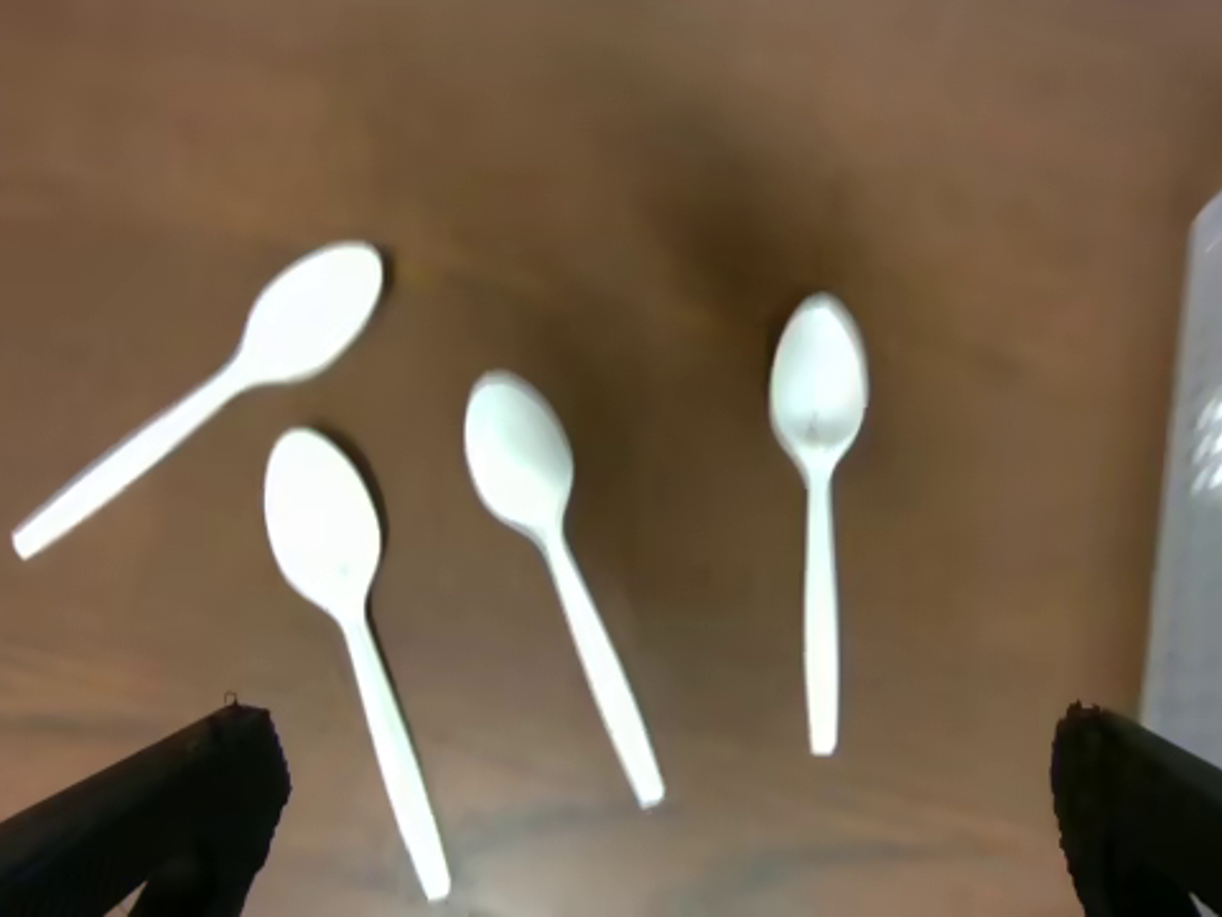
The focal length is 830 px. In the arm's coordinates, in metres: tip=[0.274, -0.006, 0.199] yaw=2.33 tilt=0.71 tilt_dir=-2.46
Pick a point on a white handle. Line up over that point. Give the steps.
White handle: pixel (604, 671)
Going straight down, the gripper lands at: (616, 697)
Error right in the image ≈ -0.004 m
Error up in the image ≈ 0.009 m
Image right, in the arm's axes = (cos(yaw), sin(yaw)) = (cos(2.33), sin(2.33)) = (-0.688, 0.725)
Image up, in the arm's axes = (-sin(yaw), cos(yaw)) = (-0.725, -0.688)
Move = error right × image right + error up × image up = -0.004 × (-0.688, 0.725) + 0.009 × (-0.725, -0.688) = (-0.004, -0.009) m
Target = tip + move = (0.274, -0.006) + (-0.004, -0.009) = (0.270, -0.015) m
Length of the move = √((-0.004)² + (-0.009)²) = 0.010 m
Already lined up (within 0.02 m)? 0.010 < 0.02, so yes
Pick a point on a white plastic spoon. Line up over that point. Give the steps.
White plastic spoon: pixel (818, 373)
Going straight down, the gripper lands at: (616, 697)
Error right in the image ≈ 0.075 m
Error up in the image ≈ 0.122 m
Image right, in the arm's axes = (cos(yaw), sin(yaw)) = (cos(2.33), sin(2.33)) = (-0.688, 0.725)
Image up, in the arm's axes = (-sin(yaw), cos(yaw)) = (-0.725, -0.688)
Move = error right × image right + error up × image up = 0.075 × (-0.688, 0.725) + 0.122 × (-0.725, -0.688) = (-0.140, -0.030) m
Target = tip + move = (0.274, -0.006) + (-0.140, -0.030) = (0.134, -0.036) m
Length of the move = √((-0.140)² + (-0.030)²) = 0.143 m
Already lined up (within 0.02 m)? 0.143 ≥ 0.02, so no
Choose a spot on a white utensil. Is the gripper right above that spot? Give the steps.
White utensil: pixel (314, 304)
Going straight down, the gripper lands at: (616, 697)
Error right in the image ≈ -0.120 m
Error up in the image ≈ 0.144 m
Image right, in the arm's axes = (cos(yaw), sin(yaw)) = (cos(2.33), sin(2.33)) = (-0.688, 0.725)
Image up, in the arm's axes = (-sin(yaw), cos(yaw)) = (-0.725, -0.688)
Move = error right × image right + error up × image up = -0.120 × (-0.688, 0.725) + 0.144 × (-0.725, -0.688) = (-0.022, -0.186) m
Target = tip + move = (0.274, -0.006) + (-0.022, -0.186) = (0.252, -0.192) m
Length of the move = √((-0.022)² + (-0.186)²) = 0.187 m
Lined up (within 0.02 m)? 0.187 ≥ 0.02, so no
